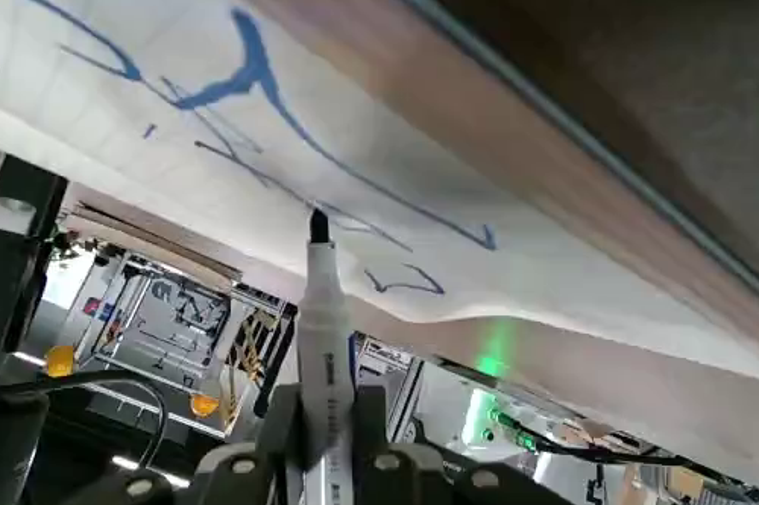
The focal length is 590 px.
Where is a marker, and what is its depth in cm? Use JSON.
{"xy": [322, 320], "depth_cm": 13.5}
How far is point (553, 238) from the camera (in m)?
0.09
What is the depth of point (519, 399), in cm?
80.8
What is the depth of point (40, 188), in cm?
25.2
